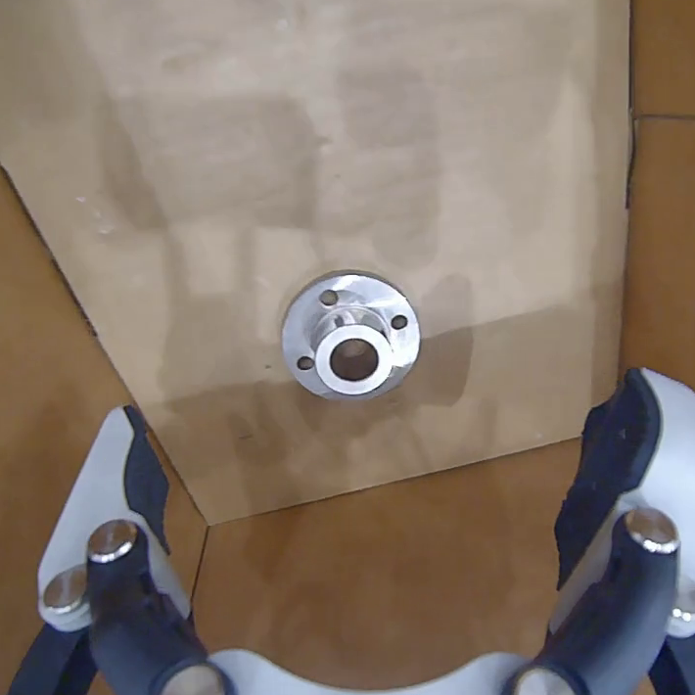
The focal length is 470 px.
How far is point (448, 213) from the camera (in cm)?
17.3
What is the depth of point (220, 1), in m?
0.132
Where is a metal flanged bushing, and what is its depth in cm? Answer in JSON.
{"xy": [348, 334], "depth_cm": 17.1}
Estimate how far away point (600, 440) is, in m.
0.101
